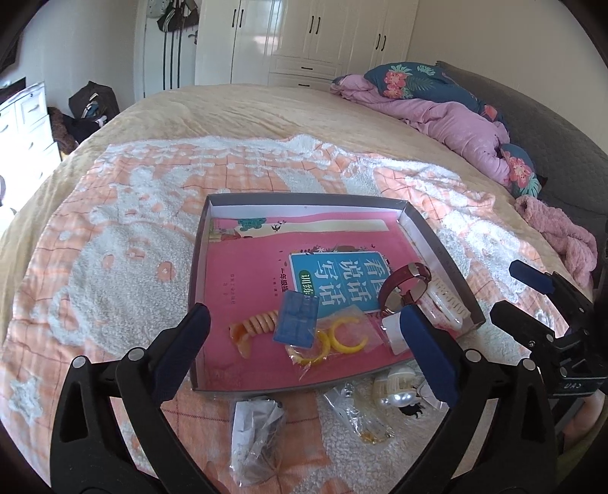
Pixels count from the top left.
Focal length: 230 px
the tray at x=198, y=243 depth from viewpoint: 22.1 centimetres
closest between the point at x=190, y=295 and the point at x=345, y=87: the point at x=190, y=295
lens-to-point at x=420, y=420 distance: 15.1 centimetres
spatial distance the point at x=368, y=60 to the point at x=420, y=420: 297.5 centimetres
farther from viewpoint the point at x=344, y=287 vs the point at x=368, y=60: the point at x=368, y=60
